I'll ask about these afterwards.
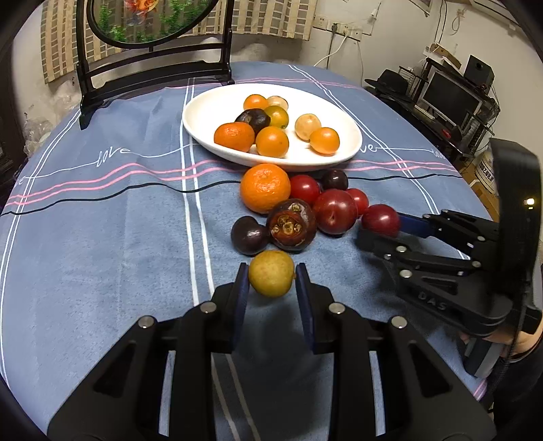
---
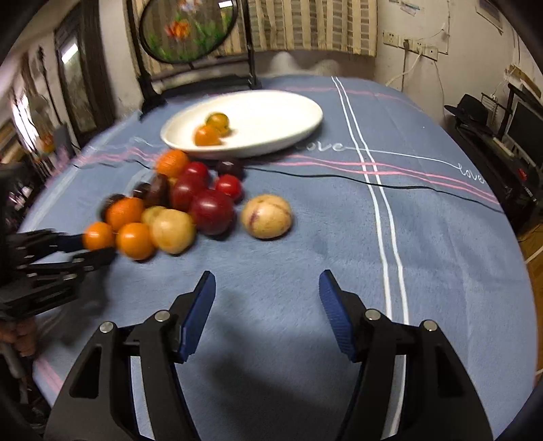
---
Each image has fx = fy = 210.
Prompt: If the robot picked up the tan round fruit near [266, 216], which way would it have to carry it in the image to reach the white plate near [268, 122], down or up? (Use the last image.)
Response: Up

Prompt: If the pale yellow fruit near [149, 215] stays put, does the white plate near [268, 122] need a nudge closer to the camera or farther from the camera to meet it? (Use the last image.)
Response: Closer

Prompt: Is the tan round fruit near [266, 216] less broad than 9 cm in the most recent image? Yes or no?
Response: Yes

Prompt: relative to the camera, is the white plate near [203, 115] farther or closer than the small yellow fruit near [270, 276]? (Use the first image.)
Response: Farther

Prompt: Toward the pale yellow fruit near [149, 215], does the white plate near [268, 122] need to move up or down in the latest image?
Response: Down

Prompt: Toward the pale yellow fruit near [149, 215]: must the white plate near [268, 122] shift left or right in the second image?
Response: Left

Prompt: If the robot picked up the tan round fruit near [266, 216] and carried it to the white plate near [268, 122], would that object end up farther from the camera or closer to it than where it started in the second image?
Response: Farther

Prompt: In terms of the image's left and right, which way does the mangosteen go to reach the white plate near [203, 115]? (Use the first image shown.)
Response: Left

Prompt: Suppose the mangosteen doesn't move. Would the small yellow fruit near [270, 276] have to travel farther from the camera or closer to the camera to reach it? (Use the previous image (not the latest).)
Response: Farther

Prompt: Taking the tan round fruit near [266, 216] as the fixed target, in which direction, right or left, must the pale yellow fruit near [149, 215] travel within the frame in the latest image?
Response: Right

